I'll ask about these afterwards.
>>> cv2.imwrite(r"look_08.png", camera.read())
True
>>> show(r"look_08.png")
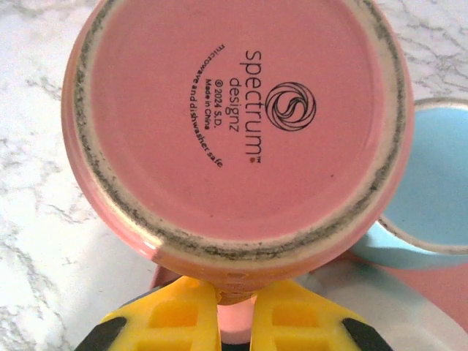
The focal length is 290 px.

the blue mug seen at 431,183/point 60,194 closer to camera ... the blue mug seen at 431,183
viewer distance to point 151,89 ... 61 millimeters
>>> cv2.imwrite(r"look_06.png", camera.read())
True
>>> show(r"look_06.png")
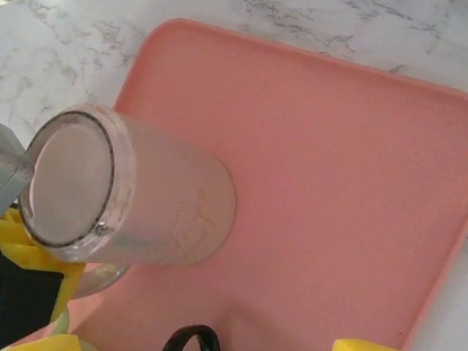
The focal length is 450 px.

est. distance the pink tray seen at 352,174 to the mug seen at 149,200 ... 126 millimeters
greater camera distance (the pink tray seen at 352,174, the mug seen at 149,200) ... the pink tray
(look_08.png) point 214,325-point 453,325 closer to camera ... point 214,325
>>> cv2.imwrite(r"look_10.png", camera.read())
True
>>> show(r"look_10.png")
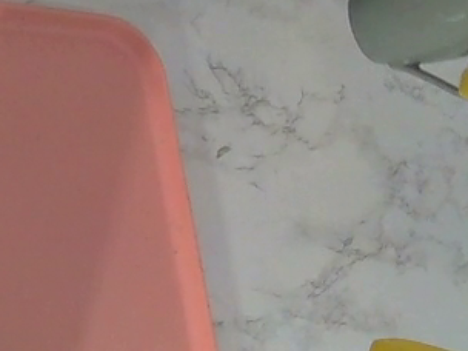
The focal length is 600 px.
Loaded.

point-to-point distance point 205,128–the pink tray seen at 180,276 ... 97 millimeters
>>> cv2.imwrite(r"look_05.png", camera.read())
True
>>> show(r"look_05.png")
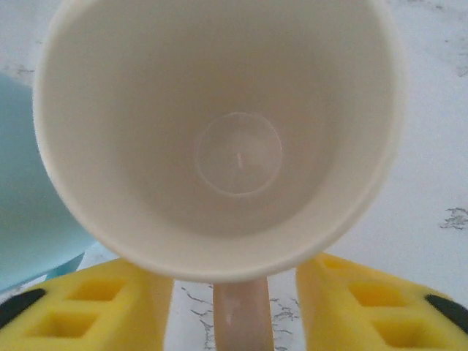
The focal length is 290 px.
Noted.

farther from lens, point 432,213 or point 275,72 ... point 432,213
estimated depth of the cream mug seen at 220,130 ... 152 millimeters
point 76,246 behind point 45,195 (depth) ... 27 millimeters
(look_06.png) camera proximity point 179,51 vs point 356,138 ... point 356,138
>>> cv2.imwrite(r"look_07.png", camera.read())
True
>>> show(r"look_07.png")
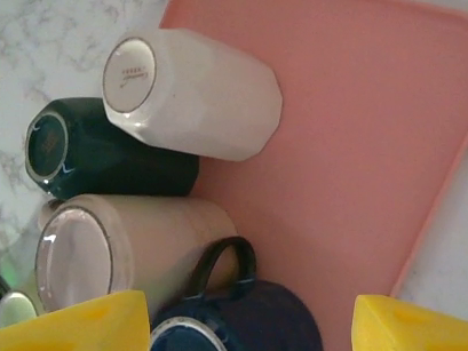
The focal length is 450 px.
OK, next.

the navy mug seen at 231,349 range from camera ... 244 millimeters
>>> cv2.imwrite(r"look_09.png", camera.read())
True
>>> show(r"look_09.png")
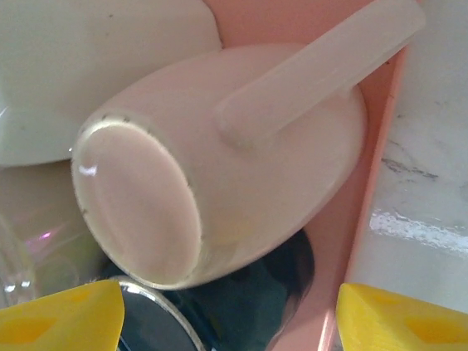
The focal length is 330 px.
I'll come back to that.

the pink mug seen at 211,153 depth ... 77 millimeters
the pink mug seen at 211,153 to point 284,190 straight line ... 29 millimeters
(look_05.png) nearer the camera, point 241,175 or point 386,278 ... point 386,278
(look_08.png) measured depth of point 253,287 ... 68 millimeters
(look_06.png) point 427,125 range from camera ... 260 millimeters
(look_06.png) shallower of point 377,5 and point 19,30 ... point 377,5
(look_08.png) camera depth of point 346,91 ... 62 millimeters
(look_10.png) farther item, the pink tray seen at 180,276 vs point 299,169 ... point 299,169
